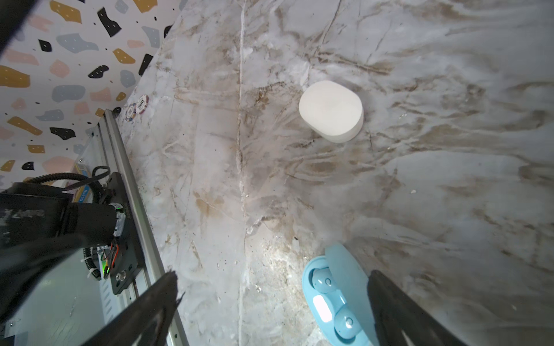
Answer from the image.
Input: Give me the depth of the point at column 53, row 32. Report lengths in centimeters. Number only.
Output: 37.1
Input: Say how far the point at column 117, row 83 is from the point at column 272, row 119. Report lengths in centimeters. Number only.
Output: 47.5
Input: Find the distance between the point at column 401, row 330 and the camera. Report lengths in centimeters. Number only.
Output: 7.4
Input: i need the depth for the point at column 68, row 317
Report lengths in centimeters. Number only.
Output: 35.5
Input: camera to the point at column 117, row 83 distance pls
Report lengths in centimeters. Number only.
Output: 47.3
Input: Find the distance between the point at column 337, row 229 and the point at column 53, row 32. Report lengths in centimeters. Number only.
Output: 59.8
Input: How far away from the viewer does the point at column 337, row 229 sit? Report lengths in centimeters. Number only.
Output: 16.7
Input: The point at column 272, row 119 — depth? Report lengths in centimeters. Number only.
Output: 22.6
